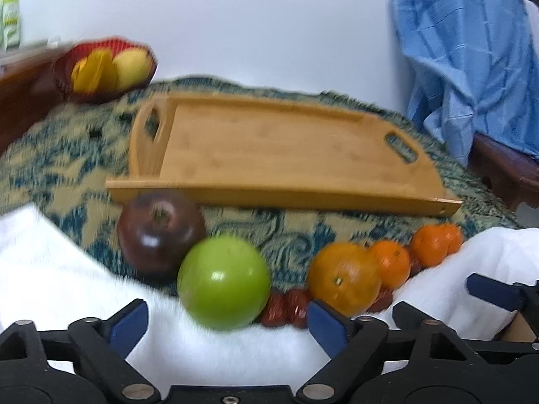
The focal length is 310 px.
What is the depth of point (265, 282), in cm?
18.2
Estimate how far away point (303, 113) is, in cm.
46.7
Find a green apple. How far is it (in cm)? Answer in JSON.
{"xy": [224, 282], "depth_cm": 17.0}
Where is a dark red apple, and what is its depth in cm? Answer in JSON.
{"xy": [160, 233], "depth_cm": 20.0}
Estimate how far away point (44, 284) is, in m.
0.18
